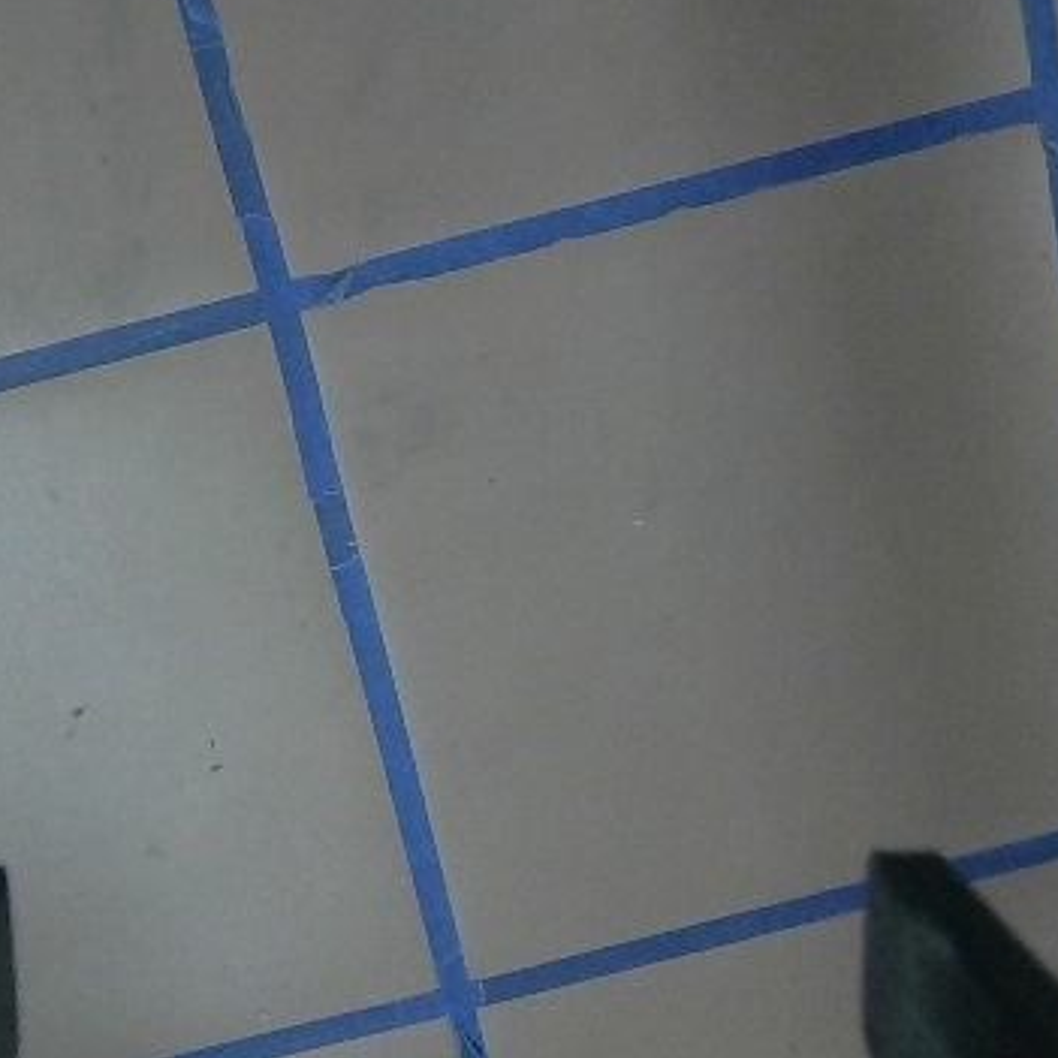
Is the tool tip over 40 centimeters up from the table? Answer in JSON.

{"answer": false}

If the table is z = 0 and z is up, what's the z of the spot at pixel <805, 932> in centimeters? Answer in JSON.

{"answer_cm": 0.0}

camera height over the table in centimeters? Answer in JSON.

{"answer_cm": 41.7}

